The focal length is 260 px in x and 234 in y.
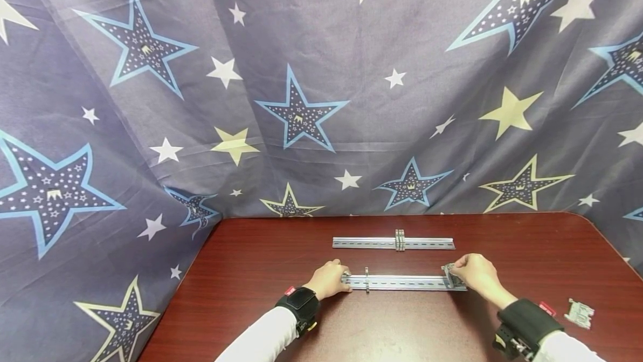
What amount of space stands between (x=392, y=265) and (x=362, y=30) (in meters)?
0.53

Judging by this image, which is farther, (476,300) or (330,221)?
(330,221)

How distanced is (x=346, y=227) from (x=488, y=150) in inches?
15.80

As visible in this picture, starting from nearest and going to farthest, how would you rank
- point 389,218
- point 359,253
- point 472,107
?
point 472,107 < point 359,253 < point 389,218

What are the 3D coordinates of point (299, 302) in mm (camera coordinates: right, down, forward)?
(-37, 226, 438)

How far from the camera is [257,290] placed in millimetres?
609

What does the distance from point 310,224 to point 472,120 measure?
0.50 m

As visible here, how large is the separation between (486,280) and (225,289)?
0.55 m

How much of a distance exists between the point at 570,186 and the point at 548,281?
25.2 centimetres

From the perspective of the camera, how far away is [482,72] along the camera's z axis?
0.42 m

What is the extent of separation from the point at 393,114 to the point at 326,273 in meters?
0.36

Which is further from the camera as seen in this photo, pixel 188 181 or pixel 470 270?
pixel 188 181

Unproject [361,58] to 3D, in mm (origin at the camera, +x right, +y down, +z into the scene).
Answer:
(66, -224, 438)

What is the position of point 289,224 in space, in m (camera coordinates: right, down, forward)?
(-0.094, 0.142, 0.779)

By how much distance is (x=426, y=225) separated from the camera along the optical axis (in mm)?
700

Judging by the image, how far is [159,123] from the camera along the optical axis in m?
0.58

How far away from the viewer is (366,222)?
74.3 centimetres

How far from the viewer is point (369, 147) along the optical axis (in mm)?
535

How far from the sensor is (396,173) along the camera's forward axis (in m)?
0.61

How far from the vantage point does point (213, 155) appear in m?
0.64

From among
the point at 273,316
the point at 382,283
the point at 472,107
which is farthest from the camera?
the point at 382,283

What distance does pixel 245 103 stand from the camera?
56.3cm
